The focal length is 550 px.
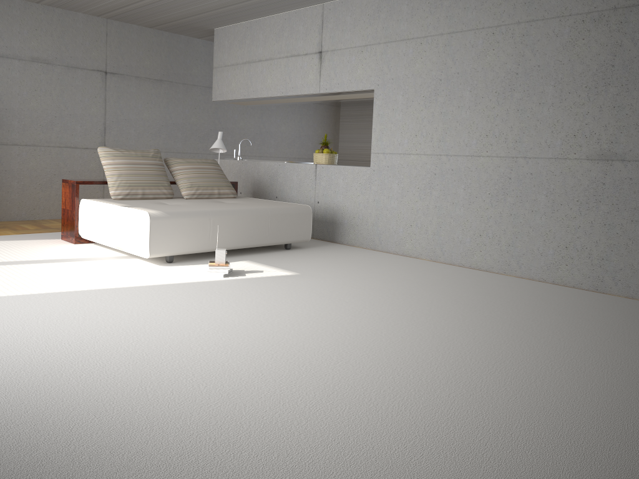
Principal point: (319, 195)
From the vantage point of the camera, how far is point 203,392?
98.2 inches

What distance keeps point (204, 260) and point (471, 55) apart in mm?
3502

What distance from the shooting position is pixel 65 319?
137 inches

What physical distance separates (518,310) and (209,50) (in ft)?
25.3

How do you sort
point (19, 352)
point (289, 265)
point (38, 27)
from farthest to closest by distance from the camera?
point (38, 27)
point (289, 265)
point (19, 352)

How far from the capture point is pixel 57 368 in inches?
106

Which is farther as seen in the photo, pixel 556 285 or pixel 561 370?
pixel 556 285

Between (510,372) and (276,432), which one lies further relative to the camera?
(510,372)

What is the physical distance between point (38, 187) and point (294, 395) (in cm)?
703

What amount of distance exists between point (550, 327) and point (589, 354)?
53cm

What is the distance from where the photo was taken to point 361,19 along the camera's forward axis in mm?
6845

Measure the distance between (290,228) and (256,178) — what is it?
215cm

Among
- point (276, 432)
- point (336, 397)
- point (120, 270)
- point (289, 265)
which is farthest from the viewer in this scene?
point (289, 265)

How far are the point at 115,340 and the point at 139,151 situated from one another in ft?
12.8

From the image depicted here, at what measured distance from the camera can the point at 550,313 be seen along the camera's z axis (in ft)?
13.6

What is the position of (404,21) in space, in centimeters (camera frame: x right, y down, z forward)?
(98, -202, 640)

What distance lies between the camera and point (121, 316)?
3.59m

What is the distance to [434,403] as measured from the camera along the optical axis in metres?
2.49

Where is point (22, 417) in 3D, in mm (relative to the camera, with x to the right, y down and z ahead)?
(-1180, 882, 2189)

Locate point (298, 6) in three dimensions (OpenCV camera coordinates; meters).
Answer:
(-0.28, -2.57, 7.51)

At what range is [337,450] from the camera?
2.05 meters

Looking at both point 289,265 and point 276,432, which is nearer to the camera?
point 276,432

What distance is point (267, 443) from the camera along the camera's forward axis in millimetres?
2077
